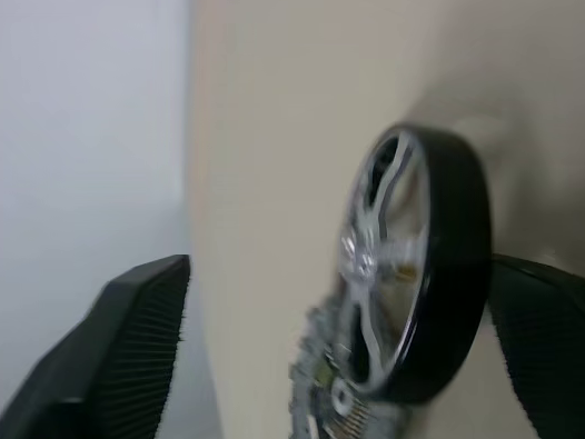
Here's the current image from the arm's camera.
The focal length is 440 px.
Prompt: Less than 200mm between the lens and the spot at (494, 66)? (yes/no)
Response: Yes

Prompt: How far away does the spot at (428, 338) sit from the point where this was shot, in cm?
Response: From where the picture was taken, the spot at (428, 338) is about 8.9cm away.

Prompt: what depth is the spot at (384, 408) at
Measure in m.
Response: The spot at (384, 408) sits 0.143m from the camera.

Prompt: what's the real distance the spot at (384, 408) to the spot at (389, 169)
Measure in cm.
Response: Taking depth into account, the spot at (384, 408) and the spot at (389, 169) are 8.0cm apart.

